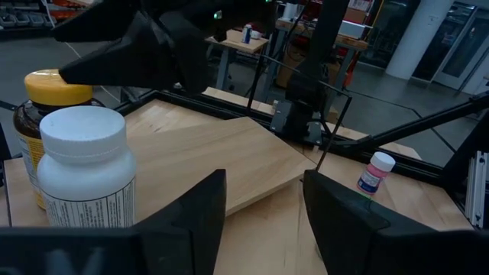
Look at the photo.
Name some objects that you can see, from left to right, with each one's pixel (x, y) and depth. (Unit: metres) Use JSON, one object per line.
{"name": "brown bottle yellow cap", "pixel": [46, 87], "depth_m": 0.195}
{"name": "white plastic bottle", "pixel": [86, 172], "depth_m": 0.165}
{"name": "wooden board", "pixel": [257, 163], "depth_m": 0.401}
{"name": "small pink bottle", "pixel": [381, 163], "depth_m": 0.448}

